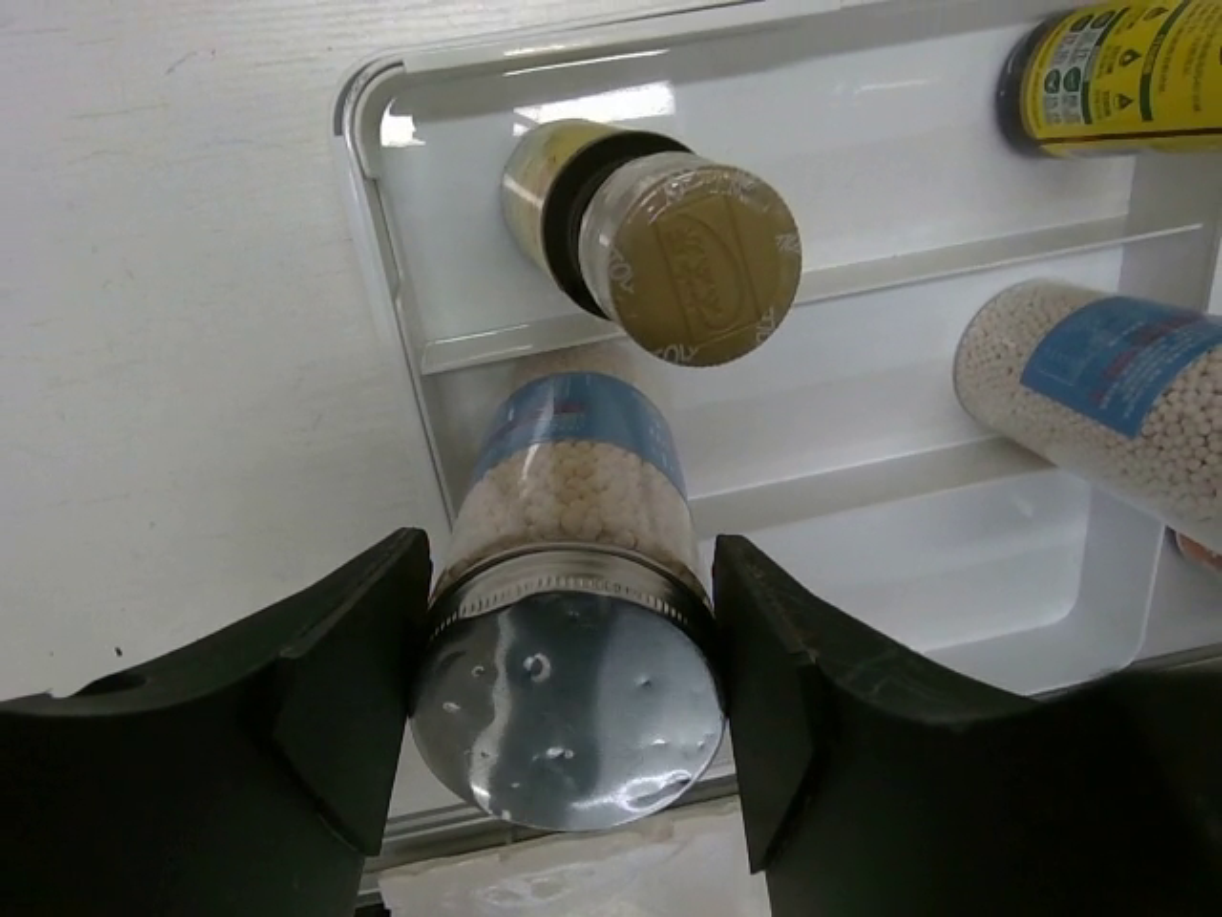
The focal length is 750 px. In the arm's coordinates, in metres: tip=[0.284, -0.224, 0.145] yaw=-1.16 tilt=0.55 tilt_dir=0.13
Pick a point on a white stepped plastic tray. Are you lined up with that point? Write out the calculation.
White stepped plastic tray: pixel (829, 447)
Spot straight below the gripper: (569, 550)
Offset right in the image ≈ 0.118 m
Offset up in the image ≈ -0.029 m, ignoring height (the point only appears above the landing spot because of the viewpoint)
Image right, in the arm's axes = (cos(yaw), sin(yaw)) = (cos(-1.16), sin(-1.16)) = (0.399, -0.917)
Image up, in the arm's axes = (-sin(yaw), cos(yaw)) = (0.917, 0.399)
Move = offset right × image right + offset up × image up = 0.118 × (0.399, -0.917) + (-0.029) × (0.917, 0.399) = (0.020, -0.120) m
Goal = tip + move = (0.284, -0.224) + (0.020, -0.120) = (0.304, -0.344) m
Distance to move = √(0.020² + (-0.120)²) = 0.122 m
Lined up (within 0.02 m)? 0.122 ≥ 0.02, so no
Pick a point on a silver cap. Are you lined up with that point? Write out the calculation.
Silver cap: pixel (566, 705)
Spot straight below the gripper: (569, 550)
Offset right in the image ≈ -0.004 m
Offset up in the image ≈ -0.012 m
Image right, in the arm's axes = (cos(yaw), sin(yaw)) = (cos(-1.16), sin(-1.16)) = (0.399, -0.917)
Image up, in the arm's axes = (-sin(yaw), cos(yaw)) = (0.917, 0.399)
Move = offset right × image right + offset up × image up = -0.004 × (0.399, -0.917) + (-0.012) × (0.917, 0.399) = (-0.013, -0.001) m
Goal = tip + move = (0.284, -0.224) + (-0.013, -0.001) = (0.271, -0.225) m
Distance to move = √((-0.013)² + (-0.001)²) = 0.013 m
Lined up (within 0.02 m)? 0.013 < 0.02, so yes
